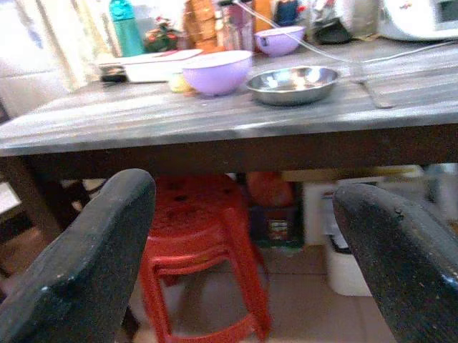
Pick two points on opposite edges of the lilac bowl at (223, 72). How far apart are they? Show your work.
Physical size: about 12.2 cm
Opposite edges: (185, 78), (250, 69)
Apparent size = sqrt((250 - 185)^2 + (78 - 69)^2) = 66 px
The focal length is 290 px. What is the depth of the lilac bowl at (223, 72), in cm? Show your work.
Distance = focal length * physical size / apparent size = 290 * 12.2 / 66 = 53.6 cm
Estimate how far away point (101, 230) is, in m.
0.06
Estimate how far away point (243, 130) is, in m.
0.40
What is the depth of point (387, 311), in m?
0.08
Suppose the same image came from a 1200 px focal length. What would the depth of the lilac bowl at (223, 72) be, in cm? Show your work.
Distance = focal length * physical size / apparent size = 1200 * 12.2 / 66 = 221.8 cm
